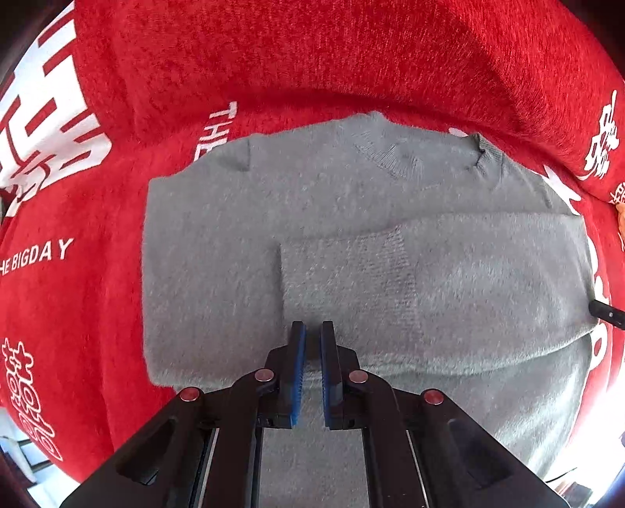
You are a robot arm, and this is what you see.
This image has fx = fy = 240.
1. How far into the scene is the point at 209,157, counting from the camera? Use a full sentence.
From the viewpoint of this photo, the point at 209,157 is 7.5 inches away.
2. How far is the point at 237,139 from where the picture was taken? Tell me briefly.
The depth at the point at 237,139 is 7.7 inches.
3. What's the length of the vector from the point at 320,439 to the point at 352,230? Use a full sentence.
The actual distance between the point at 320,439 and the point at 352,230 is close to 5.8 inches.
4. i need the depth for the point at 399,243
Use a full sentence.
The camera is separated from the point at 399,243 by 6.2 inches.
5. Compute the depth of the point at 320,439 in camera coordinates. Tell me briefly.
The depth at the point at 320,439 is 5.1 inches.
6. How far off is the point at 195,347 from whoever took this picture? Use a full sentence.
Looking through the camera, the point at 195,347 is about 5.4 inches away.
